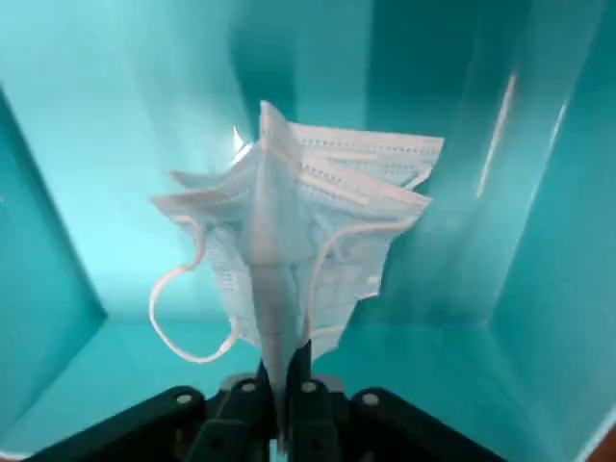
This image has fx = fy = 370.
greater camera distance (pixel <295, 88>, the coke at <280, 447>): Not in view.
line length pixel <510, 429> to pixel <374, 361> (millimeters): 86
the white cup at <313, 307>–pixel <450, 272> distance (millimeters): White cup not visible.
